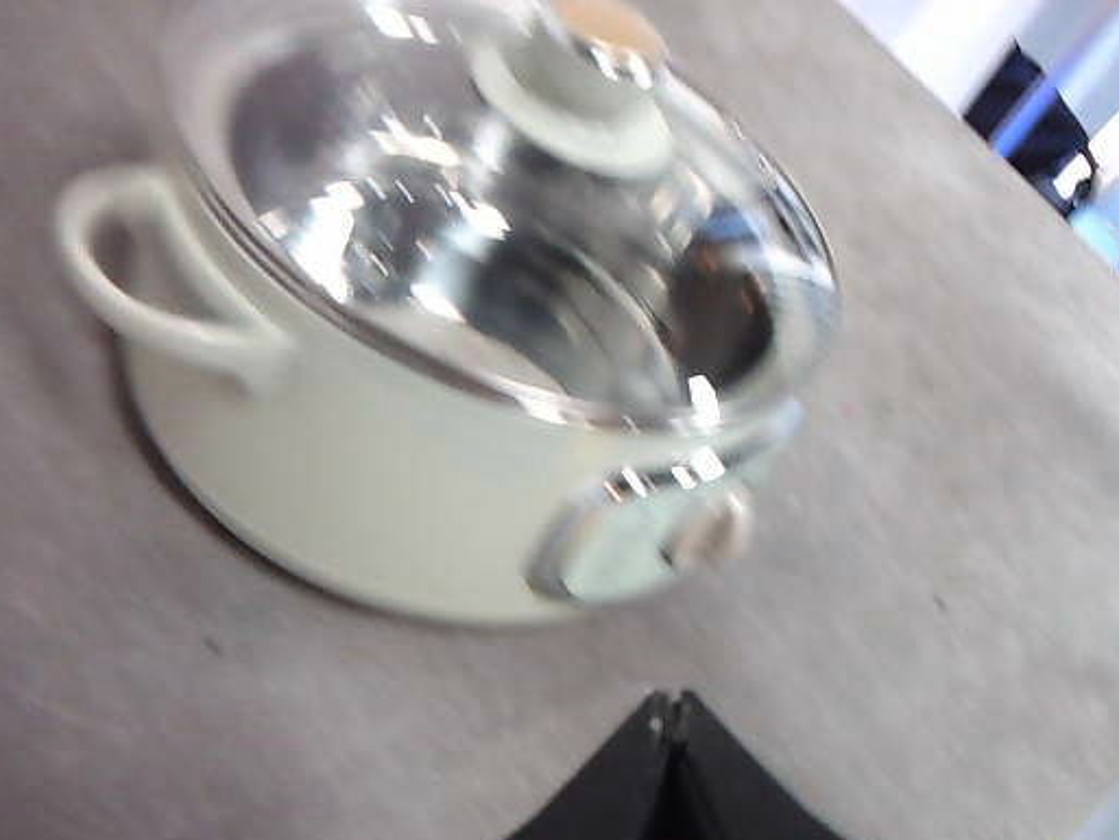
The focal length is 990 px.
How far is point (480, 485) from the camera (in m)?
0.304
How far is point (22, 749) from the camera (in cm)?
30.0
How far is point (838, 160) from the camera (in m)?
0.790
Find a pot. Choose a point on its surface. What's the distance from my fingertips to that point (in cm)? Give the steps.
Where the fingertips would meet: pixel (670, 724), depth ≈ 13.3 cm
Pot: pixel (371, 470), depth ≈ 30.2 cm
Forward = object depth - fingertip depth = 30.2 - 13.3 = 16.9 cm
Right of the fingertips ≈ -9.1 cm
Down from the fingertips ≈ -4.4 cm
Distance = sqrt(forward^2 + right^2 + down^2) = sqrt(16.9^2 + (-9.1)^2 + (-4.4)^2) = 19.7 cm
